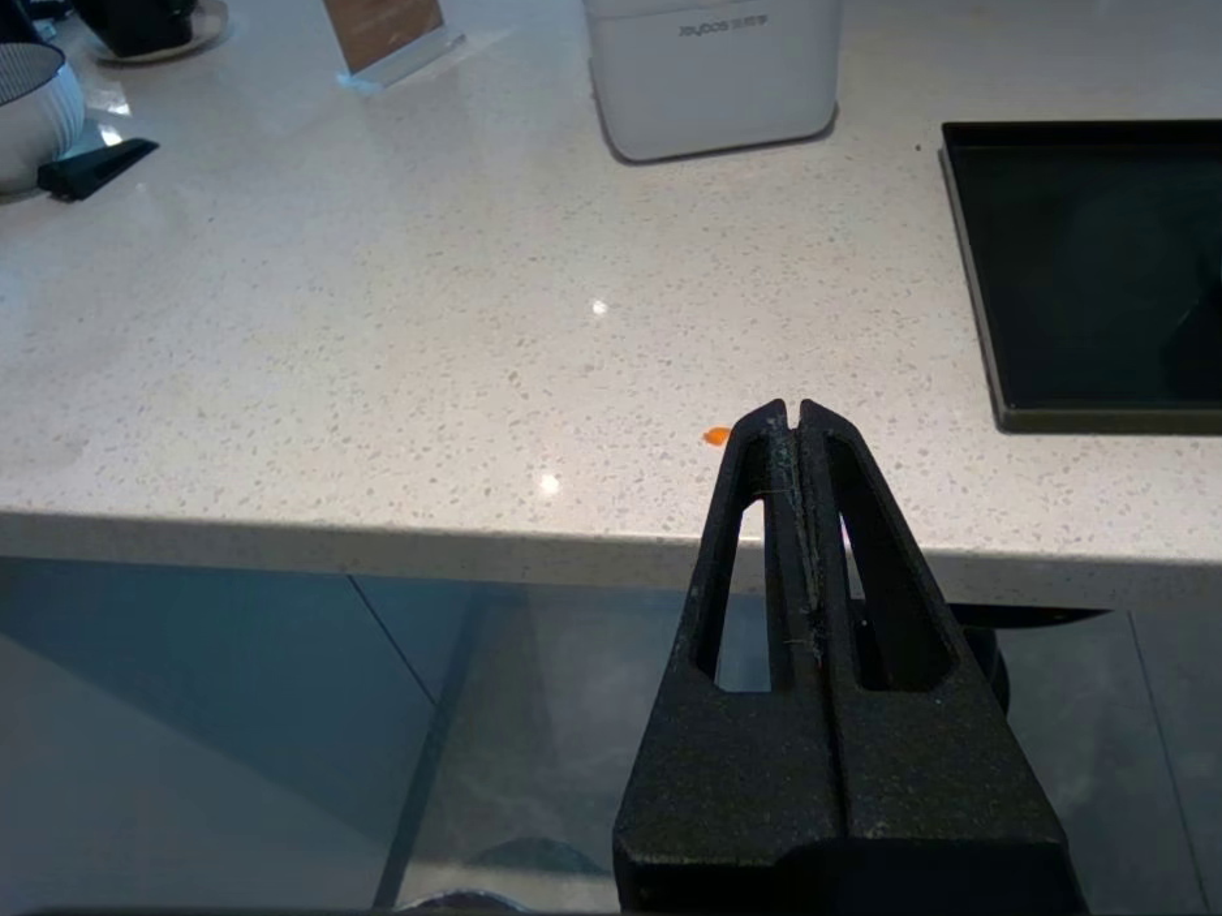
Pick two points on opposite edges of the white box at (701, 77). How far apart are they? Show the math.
Real size ≈ 14.3 cm
Edge pixels: (593, 77), (835, 77)
Size in pixels = 835 - 593 = 242 px
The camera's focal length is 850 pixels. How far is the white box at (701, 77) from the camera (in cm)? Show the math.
Distance = focal length × real size / size in pixels = 850 × 14.3 / 242 = 50.2 cm
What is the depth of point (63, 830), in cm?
51.6
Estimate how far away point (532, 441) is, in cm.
37.1
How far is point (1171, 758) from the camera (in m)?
1.08
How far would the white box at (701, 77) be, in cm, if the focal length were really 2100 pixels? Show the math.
Distance = focal length × real size / size in pixels = 2100 × 14.3 / 242 = 124.1 cm
